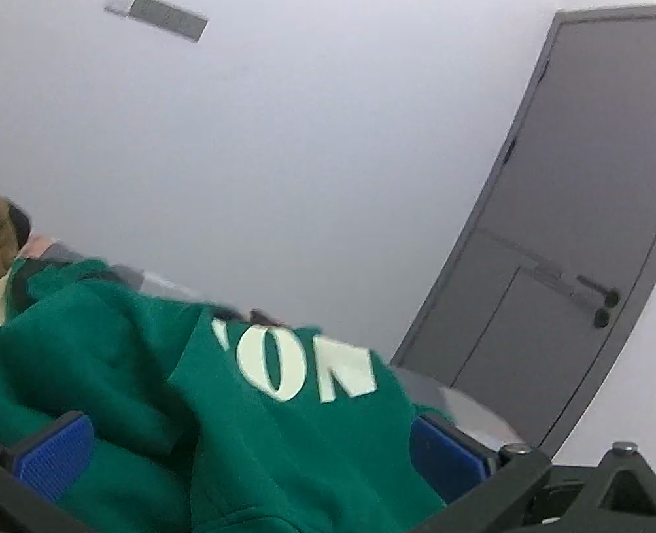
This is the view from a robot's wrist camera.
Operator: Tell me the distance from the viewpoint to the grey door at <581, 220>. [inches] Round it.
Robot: 62
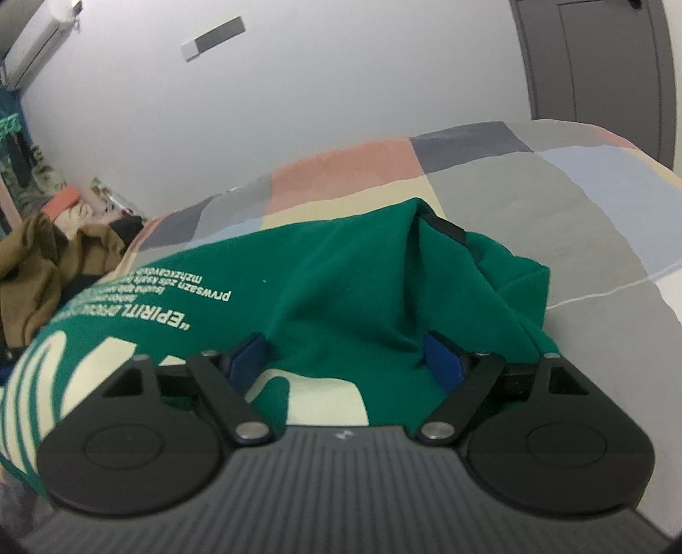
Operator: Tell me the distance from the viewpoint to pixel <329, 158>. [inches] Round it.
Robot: 22
